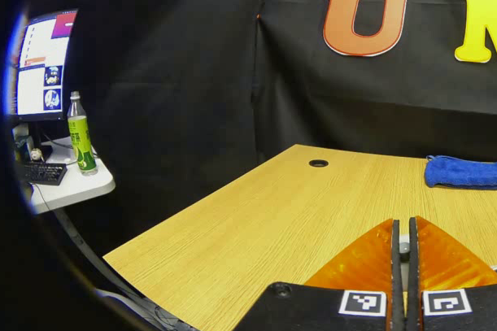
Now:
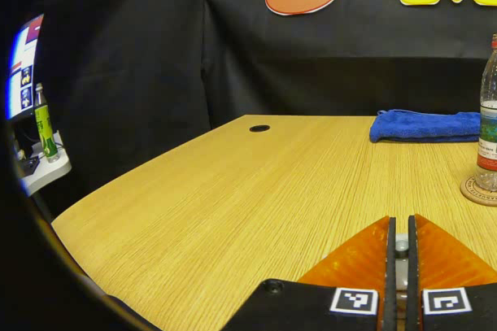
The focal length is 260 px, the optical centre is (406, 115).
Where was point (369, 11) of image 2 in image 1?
[425, 62]
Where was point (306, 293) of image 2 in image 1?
on the gripper
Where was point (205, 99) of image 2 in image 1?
[253, 124]
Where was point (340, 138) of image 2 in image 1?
[399, 181]
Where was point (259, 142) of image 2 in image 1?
[319, 178]
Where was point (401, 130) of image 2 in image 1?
[454, 178]
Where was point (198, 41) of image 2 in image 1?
[249, 65]
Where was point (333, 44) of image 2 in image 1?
[391, 90]
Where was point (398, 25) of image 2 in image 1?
[450, 79]
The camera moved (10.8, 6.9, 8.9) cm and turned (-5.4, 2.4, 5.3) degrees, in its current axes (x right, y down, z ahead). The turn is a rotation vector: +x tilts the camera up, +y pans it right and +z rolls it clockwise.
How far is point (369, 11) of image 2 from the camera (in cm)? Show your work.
Match in image 1: (425, 62)
Lens distortion: too large to triangulate
Depth by eye ≈ 64.5 cm
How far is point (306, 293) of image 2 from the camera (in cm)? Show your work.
Match in image 1: it moves with the camera, so can't triangulate
Depth by eye ≈ 6.4 cm
